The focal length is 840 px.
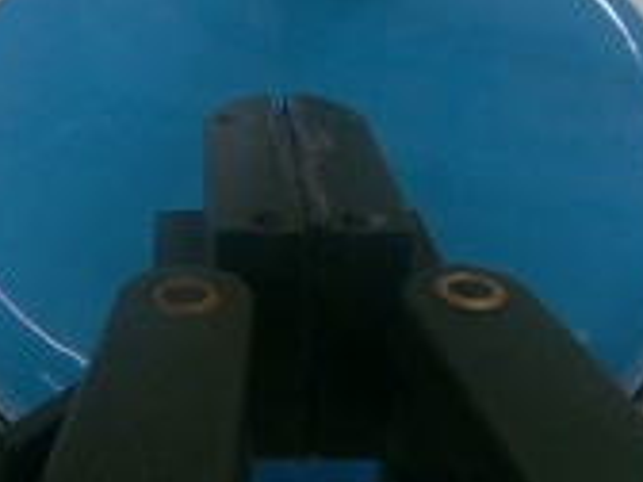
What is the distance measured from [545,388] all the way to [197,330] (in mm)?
27

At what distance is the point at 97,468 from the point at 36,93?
0.10m

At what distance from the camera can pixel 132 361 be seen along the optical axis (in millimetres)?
64

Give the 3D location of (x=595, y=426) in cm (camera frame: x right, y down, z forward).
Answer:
(1.9, 1.3, 6.1)

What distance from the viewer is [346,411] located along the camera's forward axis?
0.09m

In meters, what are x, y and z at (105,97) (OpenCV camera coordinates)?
(-0.038, -0.025, 0.142)

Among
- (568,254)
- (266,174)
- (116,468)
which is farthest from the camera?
(568,254)

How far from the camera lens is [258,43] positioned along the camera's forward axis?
0.15 m

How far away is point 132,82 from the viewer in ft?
0.47

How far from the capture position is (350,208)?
84 millimetres

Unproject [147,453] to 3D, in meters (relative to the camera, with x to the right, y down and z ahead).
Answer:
(-0.012, 0.014, 0.056)

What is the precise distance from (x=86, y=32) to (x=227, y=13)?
0.088ft

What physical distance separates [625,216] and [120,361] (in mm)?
94

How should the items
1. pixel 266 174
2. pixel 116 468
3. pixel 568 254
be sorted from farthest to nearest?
pixel 568 254
pixel 266 174
pixel 116 468

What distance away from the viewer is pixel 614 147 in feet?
0.46

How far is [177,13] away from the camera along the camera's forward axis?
0.501ft

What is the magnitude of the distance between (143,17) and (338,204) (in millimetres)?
86

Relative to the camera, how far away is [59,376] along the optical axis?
11.8 cm

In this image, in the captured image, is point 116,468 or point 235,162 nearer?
point 116,468

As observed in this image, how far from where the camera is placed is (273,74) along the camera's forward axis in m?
0.14
